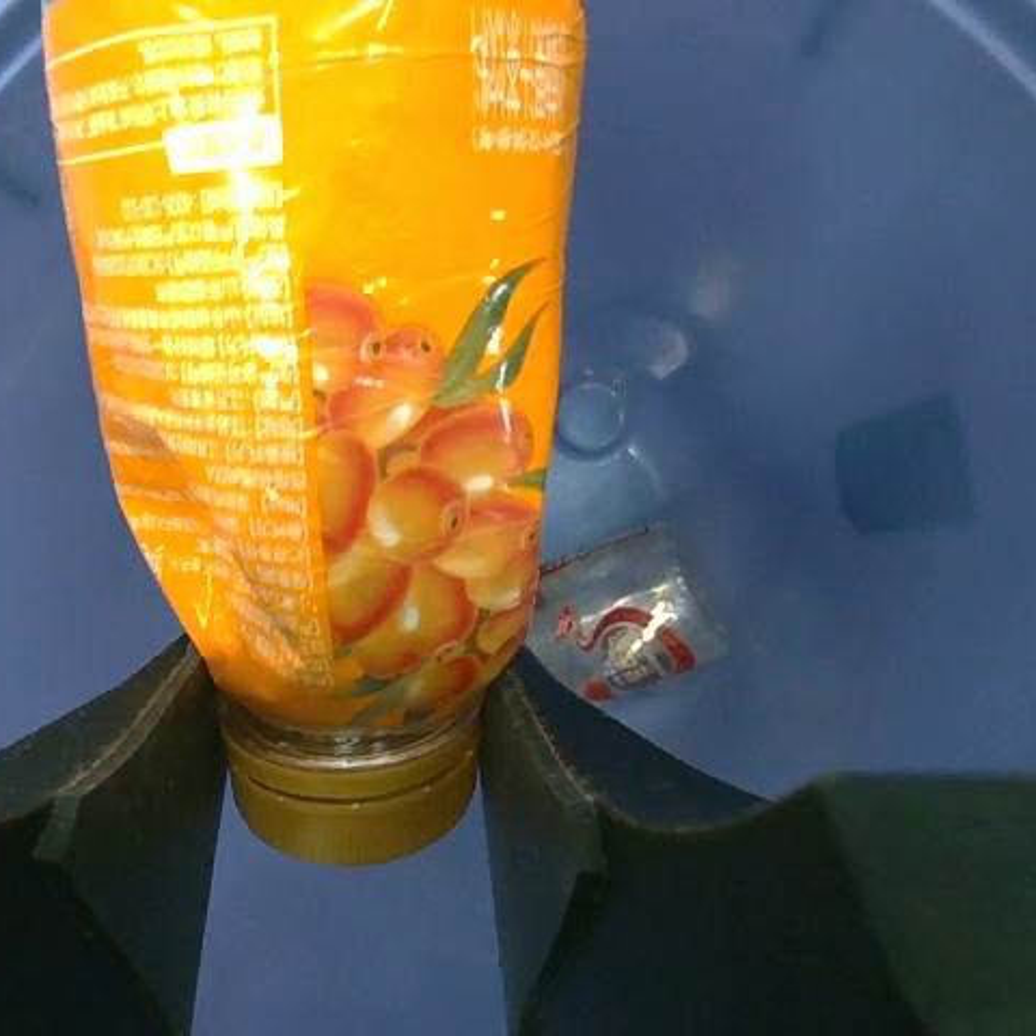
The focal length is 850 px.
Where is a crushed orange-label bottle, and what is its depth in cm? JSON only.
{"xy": [316, 188], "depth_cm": 7.7}
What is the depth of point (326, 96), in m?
0.074
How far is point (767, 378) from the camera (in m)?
0.245
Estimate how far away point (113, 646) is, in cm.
23.7
